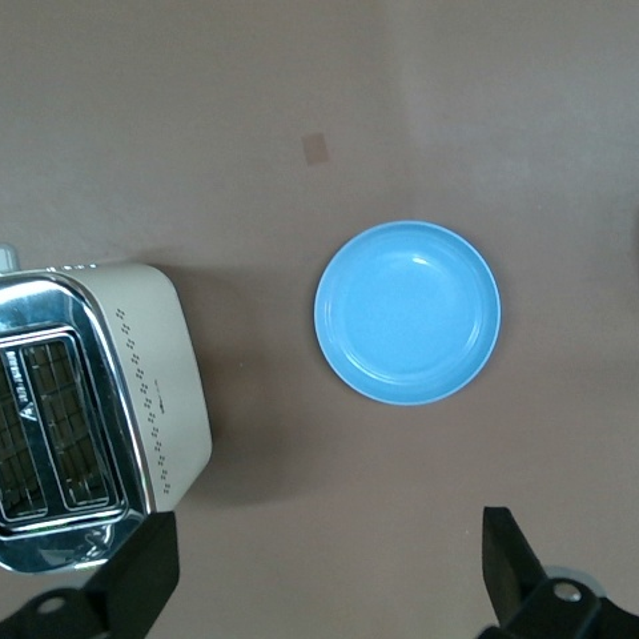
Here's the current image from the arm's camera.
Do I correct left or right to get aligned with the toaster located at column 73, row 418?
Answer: left
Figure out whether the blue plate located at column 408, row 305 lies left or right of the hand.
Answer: right
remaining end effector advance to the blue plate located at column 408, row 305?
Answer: ~40.8 cm
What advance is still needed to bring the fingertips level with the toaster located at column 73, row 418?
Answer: ~25.6 cm
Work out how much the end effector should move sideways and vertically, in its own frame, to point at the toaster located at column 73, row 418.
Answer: left: 23.2 cm, then down: 3.8 cm
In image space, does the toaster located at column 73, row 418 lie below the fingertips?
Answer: no
